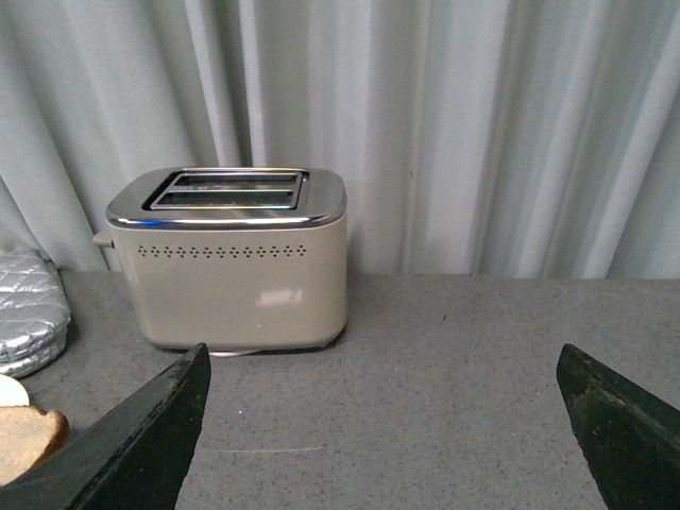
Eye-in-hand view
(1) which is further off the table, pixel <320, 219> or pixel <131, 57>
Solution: pixel <131, 57>
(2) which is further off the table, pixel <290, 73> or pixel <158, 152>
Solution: pixel <290, 73>
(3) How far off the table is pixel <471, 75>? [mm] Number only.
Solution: 289
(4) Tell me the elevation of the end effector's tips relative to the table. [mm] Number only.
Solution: 281
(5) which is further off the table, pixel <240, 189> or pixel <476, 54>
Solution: pixel <476, 54>
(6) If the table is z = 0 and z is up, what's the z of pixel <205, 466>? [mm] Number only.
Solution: 0
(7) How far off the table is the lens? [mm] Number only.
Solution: 350
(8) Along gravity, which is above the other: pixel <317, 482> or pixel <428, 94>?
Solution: pixel <428, 94>
